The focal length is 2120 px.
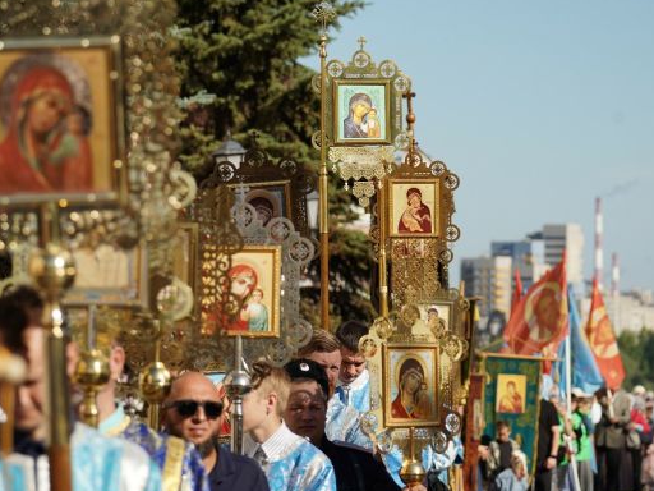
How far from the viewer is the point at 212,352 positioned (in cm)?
882

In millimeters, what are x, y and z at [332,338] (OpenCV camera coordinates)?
(31, 501, 11479)

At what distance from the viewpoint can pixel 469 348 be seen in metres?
15.8

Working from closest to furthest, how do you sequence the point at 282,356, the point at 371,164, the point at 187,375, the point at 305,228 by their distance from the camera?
the point at 187,375, the point at 282,356, the point at 305,228, the point at 371,164

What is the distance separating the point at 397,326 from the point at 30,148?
21.3 ft

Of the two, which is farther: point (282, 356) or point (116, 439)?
point (282, 356)

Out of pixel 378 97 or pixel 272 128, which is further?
pixel 272 128

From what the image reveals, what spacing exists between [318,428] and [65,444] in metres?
4.66

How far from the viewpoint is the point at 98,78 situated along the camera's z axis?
206 inches

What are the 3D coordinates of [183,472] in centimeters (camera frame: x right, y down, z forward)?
(-42, 66, 618)

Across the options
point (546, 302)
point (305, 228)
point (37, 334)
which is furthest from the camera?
point (546, 302)

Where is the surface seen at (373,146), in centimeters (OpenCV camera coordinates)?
(34, -71, 1527)

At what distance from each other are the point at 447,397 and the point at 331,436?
1232 mm

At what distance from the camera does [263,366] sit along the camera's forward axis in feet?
30.3

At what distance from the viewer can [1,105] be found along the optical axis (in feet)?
17.2

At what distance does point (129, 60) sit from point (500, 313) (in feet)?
138

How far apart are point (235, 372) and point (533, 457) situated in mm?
12938

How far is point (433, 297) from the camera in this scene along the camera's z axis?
14.8 meters

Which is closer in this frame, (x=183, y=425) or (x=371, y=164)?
(x=183, y=425)

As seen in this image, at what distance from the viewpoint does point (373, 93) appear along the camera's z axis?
15228 millimetres

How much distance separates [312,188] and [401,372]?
1.94 meters

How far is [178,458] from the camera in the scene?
20.4ft

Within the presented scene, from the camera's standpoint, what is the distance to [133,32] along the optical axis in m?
5.73
